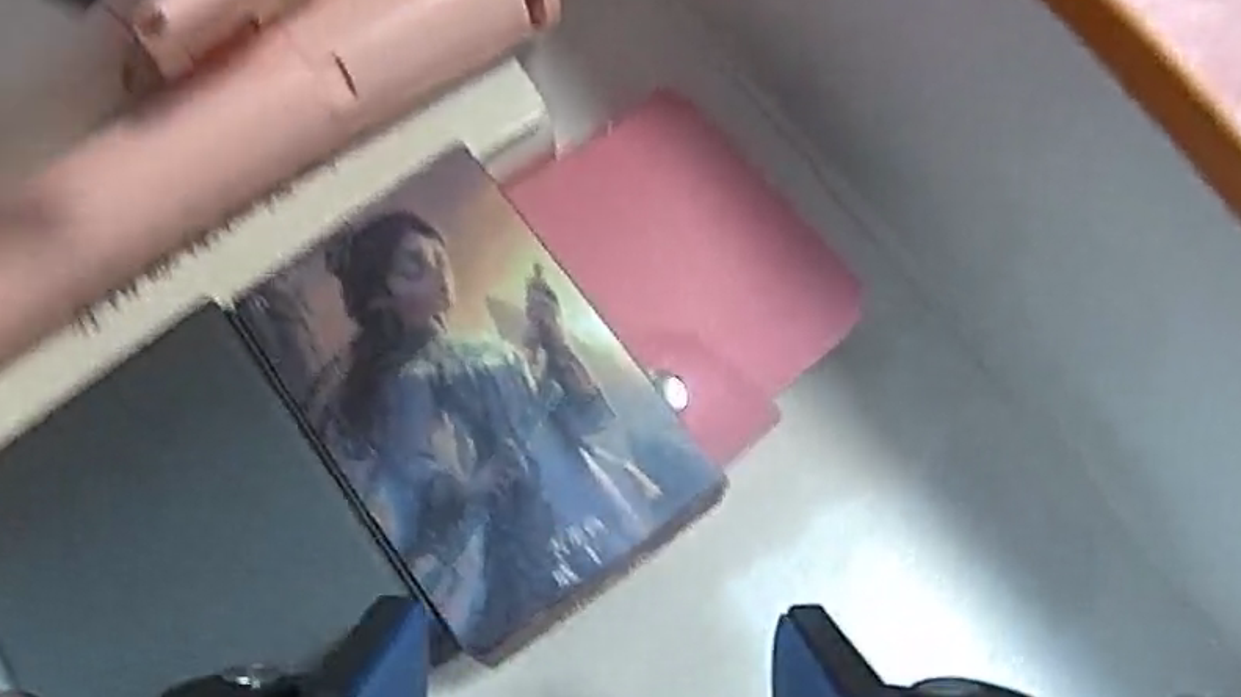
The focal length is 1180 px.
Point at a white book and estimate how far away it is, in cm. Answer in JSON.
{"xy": [303, 221], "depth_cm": 23.9}
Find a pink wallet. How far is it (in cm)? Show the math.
Location: (702, 271)
Edges: (600, 133), (795, 382)
Size in pixels = √((795 − 600)² + (382 − 133)²) = 316 px
Physical size ≈ 7.2 cm
Distance from the camera = focal length × physical size / size in pixels = 1180 × 7.2 / 316 = 26.9 cm
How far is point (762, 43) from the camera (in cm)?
26.0
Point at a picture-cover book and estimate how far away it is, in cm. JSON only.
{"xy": [502, 393], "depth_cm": 22.3}
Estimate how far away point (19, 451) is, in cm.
20.6
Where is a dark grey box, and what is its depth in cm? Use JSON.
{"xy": [152, 522], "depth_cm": 20.4}
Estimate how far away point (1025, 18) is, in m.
0.18
